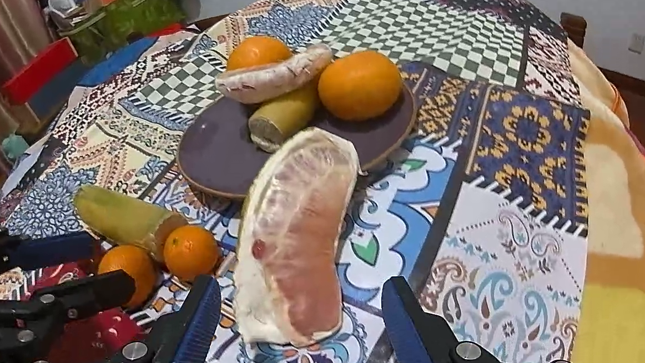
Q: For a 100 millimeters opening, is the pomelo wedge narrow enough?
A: Yes.
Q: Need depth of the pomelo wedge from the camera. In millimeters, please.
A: Approximately 168 millimeters.
